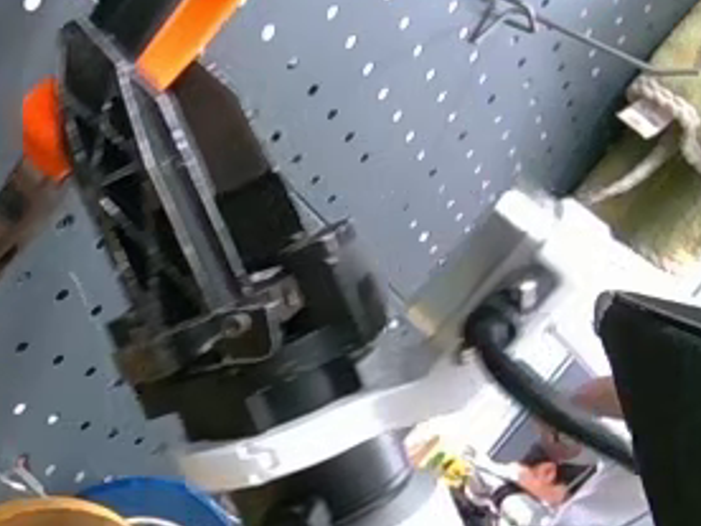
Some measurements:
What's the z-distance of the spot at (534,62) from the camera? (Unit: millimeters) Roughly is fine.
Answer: Measured from the camera, the spot at (534,62) is 608 millimetres away.
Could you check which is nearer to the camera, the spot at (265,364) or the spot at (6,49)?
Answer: Of the spot at (265,364) and the spot at (6,49), the lower depth value goes to the spot at (265,364).
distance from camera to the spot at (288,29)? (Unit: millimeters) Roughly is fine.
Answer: The spot at (288,29) appears at a camera distance of 393 millimetres.
